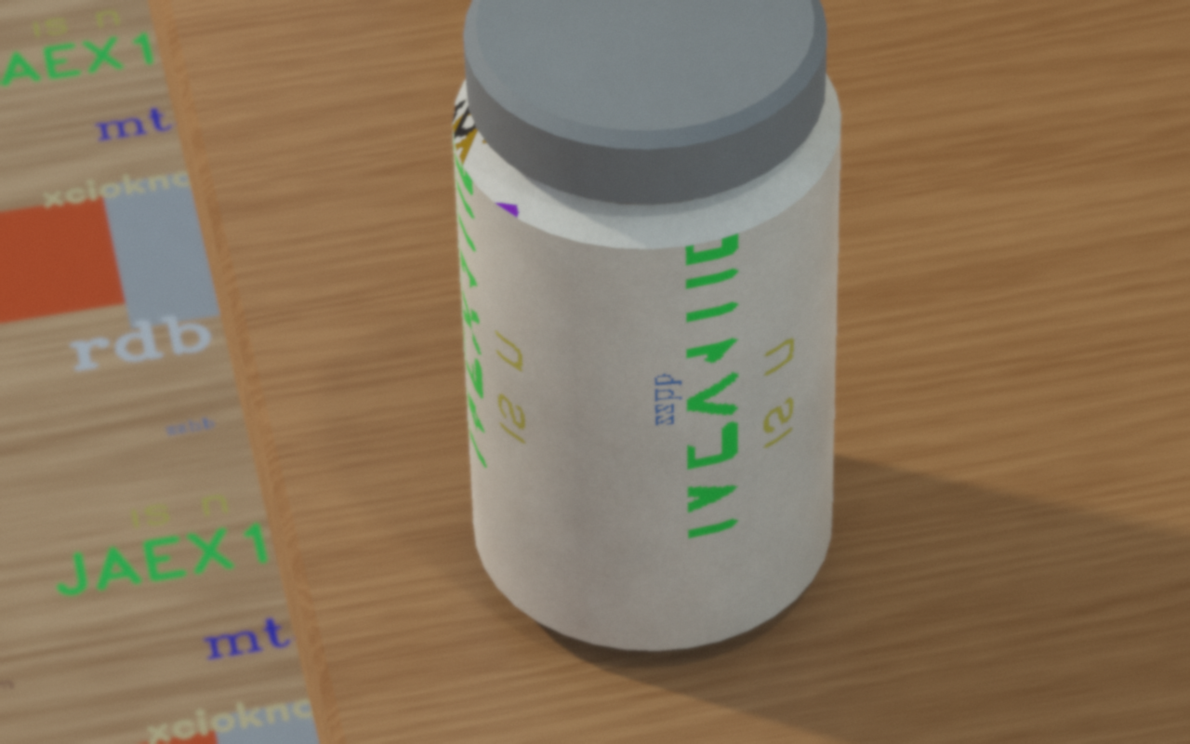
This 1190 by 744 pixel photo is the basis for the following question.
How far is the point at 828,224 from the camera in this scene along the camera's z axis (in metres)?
0.724

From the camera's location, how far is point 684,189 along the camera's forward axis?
2.288 feet

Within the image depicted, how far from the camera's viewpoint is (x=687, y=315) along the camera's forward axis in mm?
712

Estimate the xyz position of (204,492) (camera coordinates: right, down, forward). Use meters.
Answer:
(-0.168, 0.052, 1.971)

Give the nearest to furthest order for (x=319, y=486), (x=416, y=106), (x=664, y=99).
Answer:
(x=664, y=99) → (x=319, y=486) → (x=416, y=106)

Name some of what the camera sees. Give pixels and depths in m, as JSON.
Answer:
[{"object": "jar", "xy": [649, 309], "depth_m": 0.710}]

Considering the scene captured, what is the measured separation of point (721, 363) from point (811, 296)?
1.9cm

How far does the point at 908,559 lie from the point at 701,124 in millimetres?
123

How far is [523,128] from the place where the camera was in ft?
2.289

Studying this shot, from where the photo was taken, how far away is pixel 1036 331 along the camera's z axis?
2.713ft

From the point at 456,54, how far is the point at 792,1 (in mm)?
184

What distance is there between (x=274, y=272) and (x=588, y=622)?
116 mm

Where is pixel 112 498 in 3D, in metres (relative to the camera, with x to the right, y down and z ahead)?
(-0.208, 0.054, 1.970)

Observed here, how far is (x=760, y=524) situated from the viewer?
2.465ft

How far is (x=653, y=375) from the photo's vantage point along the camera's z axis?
2.362ft

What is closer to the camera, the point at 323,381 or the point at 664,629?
the point at 664,629

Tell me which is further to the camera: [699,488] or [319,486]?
[319,486]

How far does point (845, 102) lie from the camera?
0.874m
